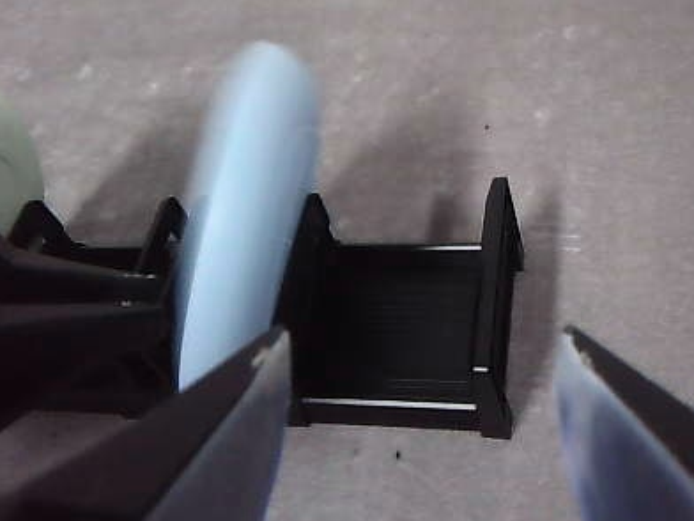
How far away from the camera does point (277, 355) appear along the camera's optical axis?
11.9cm

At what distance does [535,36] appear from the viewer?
1.956 ft

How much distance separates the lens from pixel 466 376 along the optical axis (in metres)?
0.452

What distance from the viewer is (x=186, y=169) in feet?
2.047

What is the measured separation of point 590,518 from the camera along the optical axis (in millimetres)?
109

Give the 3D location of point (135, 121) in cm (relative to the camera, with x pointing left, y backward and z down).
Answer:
(17.4, -67.2, -11.5)

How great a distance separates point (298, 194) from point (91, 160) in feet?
1.118

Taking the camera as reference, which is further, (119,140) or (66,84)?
(66,84)

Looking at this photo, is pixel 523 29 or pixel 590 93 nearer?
pixel 590 93

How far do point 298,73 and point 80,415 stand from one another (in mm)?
270

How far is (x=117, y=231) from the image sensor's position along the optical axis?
60.7 centimetres

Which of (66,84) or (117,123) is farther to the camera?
(66,84)

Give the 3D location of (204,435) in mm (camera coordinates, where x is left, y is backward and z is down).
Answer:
(16, -94, 20)

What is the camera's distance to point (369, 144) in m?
0.584

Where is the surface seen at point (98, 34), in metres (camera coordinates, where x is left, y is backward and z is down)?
(0.231, -0.757, -0.211)

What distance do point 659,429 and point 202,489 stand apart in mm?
53

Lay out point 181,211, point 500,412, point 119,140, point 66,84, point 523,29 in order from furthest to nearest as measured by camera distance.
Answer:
point 66,84 → point 119,140 → point 523,29 → point 181,211 → point 500,412

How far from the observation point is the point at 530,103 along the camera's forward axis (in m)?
0.560

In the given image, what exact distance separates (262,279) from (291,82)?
0.094 m

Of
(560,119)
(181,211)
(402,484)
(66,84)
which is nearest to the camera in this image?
(402,484)

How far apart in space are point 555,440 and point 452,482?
5.9 centimetres

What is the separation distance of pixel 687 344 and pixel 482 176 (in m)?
0.177

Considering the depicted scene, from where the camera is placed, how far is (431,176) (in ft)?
1.803
